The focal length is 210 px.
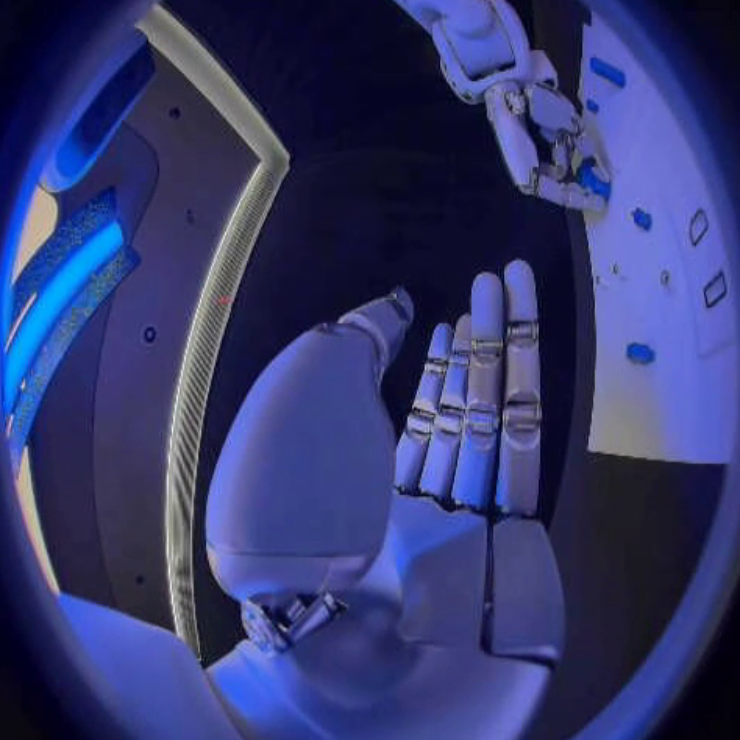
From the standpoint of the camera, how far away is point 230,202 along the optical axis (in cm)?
126.5

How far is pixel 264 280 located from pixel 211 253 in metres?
0.542

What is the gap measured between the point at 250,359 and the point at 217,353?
406 mm

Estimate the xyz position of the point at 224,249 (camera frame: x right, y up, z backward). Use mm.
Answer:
(-1080, 712, -1244)

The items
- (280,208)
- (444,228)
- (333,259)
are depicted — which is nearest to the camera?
(444,228)

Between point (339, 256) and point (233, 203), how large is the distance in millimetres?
1234

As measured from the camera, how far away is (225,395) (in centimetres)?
109.6

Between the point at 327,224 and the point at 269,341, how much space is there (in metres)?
0.581

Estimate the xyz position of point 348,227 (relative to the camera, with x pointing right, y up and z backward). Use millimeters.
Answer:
(-104, 550, -924)

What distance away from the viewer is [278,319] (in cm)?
101.8

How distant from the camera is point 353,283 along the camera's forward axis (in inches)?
32.99

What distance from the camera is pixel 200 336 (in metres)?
1.129

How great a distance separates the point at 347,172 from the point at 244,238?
90.6 cm

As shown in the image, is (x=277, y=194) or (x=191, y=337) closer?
(x=191, y=337)

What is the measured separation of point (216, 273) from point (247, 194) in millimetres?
648

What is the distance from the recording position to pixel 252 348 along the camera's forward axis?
1070mm

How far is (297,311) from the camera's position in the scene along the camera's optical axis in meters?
0.962

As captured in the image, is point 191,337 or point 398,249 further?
point 191,337

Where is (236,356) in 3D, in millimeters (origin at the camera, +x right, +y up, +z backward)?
(-810, 65, -1133)

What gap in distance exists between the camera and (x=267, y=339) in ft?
3.361

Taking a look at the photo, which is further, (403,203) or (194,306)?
(194,306)

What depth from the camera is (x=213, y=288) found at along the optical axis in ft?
3.910

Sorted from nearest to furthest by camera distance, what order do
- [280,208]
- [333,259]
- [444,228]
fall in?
1. [444,228]
2. [333,259]
3. [280,208]
